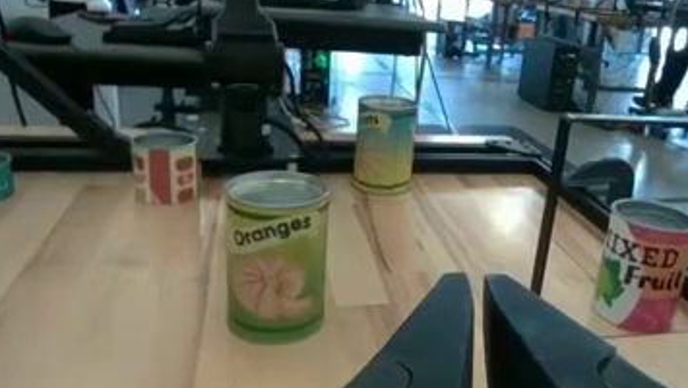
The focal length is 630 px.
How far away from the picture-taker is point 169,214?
24.73 inches

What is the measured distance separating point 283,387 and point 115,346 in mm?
117

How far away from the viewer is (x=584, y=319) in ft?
1.539

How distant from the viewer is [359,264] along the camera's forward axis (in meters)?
0.545

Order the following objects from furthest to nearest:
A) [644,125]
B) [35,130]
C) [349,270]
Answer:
[35,130]
[349,270]
[644,125]

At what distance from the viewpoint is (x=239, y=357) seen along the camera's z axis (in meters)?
0.416

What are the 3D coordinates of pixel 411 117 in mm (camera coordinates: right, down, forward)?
(77, -85, 695)

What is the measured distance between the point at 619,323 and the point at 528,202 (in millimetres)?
259

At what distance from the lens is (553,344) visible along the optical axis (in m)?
0.074

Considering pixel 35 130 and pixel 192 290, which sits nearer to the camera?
pixel 192 290

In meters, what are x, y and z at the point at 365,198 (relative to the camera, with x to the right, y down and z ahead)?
(0.026, 0.005, 0.691)

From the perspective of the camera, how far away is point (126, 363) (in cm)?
40.7

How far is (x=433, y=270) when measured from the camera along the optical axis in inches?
21.17

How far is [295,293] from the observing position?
0.420 meters

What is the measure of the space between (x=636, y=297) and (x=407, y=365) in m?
0.434

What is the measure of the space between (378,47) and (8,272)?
0.792 metres

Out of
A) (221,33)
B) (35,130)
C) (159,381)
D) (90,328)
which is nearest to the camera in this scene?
(159,381)

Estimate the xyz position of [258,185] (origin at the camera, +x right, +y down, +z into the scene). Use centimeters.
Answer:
(-5.5, -0.6, 43.3)

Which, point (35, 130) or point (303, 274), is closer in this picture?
point (303, 274)

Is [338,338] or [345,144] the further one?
[345,144]

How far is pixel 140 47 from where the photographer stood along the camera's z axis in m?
1.145

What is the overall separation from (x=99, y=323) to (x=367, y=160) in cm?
34.6

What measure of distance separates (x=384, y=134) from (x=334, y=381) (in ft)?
1.149
